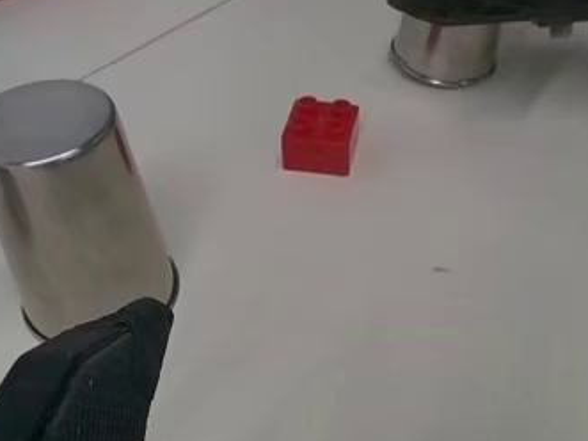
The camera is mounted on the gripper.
Q: Looking at this photo, what's the depth of the surface at (228, 18)?
A: 41.9 cm
Q: What distance is there between the surface at (237, 251) and the block @ (320, 134)?
A: 6.8 cm
Q: what is distance of the block @ (320, 134) to the camera
A: 31.5 cm
Q: Does the surface at (482, 66) lie farther from the camera than the surface at (128, 237)?
A: yes
